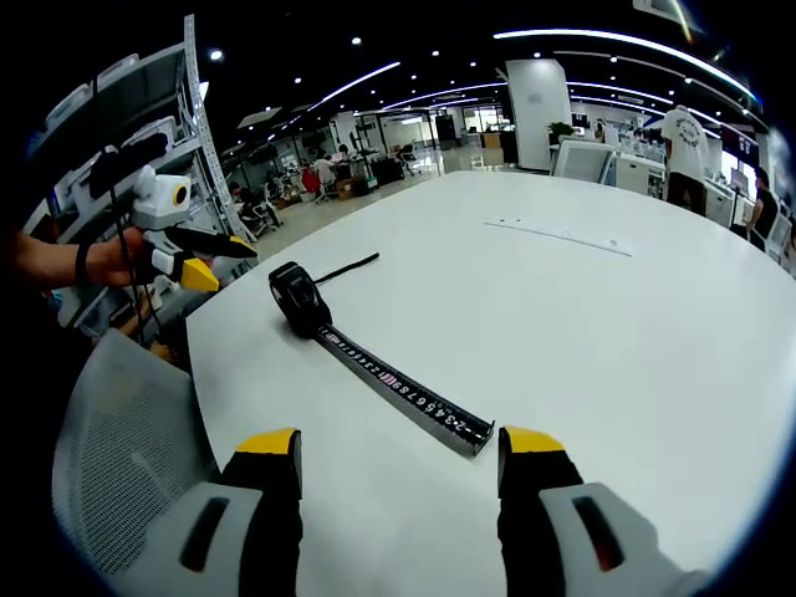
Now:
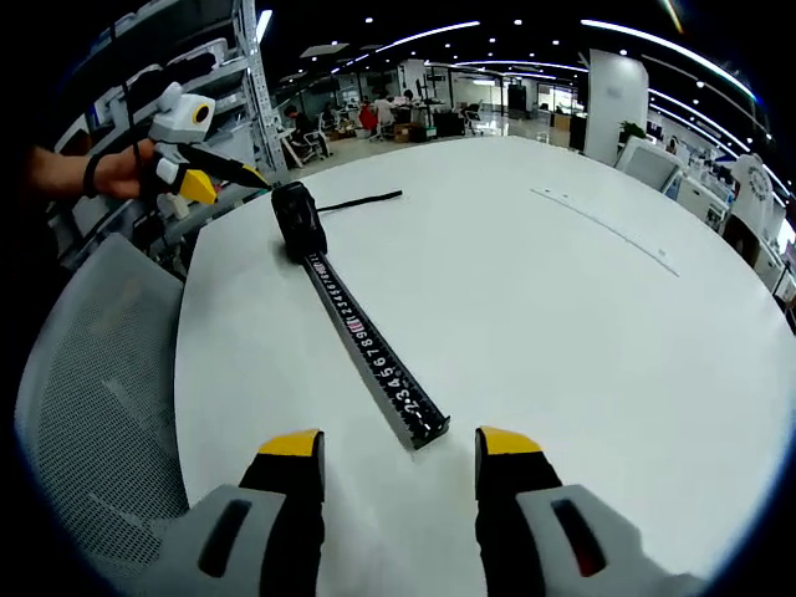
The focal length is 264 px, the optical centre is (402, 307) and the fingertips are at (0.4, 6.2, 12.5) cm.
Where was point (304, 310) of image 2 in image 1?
[332, 377]
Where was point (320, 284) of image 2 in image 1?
[340, 352]
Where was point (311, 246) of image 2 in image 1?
[317, 321]
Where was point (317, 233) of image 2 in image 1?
[322, 307]
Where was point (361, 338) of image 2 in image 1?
[398, 388]
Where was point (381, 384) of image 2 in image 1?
[431, 417]
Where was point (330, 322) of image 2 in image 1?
[361, 381]
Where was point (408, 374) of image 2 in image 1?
[449, 403]
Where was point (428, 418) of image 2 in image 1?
[477, 429]
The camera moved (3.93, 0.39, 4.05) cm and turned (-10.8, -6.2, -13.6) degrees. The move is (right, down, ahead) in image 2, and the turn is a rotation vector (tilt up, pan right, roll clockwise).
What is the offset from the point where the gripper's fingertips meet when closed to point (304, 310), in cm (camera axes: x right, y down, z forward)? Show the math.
Match in image 1: (332, 377)
Lens distortion: small
With the camera's turn undone = (332, 377) rotated by (10.8, 6.2, 13.6) degrees = (355, 311)
Shift in x = 355 - 304 = 51 px
Pixels from centre = 355 - 402 = -47 px
Depth = (focal length × move right - pixels from centre × move ahead) / shift = (264 × 3.93 - (-47) × 4.05) / 51 = (1037.52 - (-190.35)) / 51 = 1227.87 / 51 = 24.1 cm
Right of the camera ≈ -9.4 cm
Down from the camera ≈ 0.3 cm
Offset = (right, down, depth) - fingertips = (-9.4, 0.3, 24.1) - (0.4, 6.2, 12.5) = (-9.8, -5.9, 11.6) cm
Between the fingers? no
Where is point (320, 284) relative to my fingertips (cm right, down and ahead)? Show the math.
Match in image 1: (340, 352)
Lens distortion: small
With the camera's turn undone = (340, 352) rotated by (10.8, 6.2, 13.6) degrees = (367, 290)
Shift in x = 367 - 320 = 47 px
Pixels from centre = 367 - 402 = -35 px
Depth = (focal length × move right - pixels from centre × move ahead) / shift = (264 × 3.93 - (-35) × 4.05) / 47 = (1037.52 - (-141.75)) / 47 = 1179.27 / 47 = 25.1 cm
Right of the camera ≈ -8.1 cm
Down from the camera ≈ -2.3 cm
Offset = (right, down, depth) - fingertips = (-8.1, -2.3, 25.1) - (0.4, 6.2, 12.5) = (-8.5, -8.5, 12.6) cm
Between the fingers? no
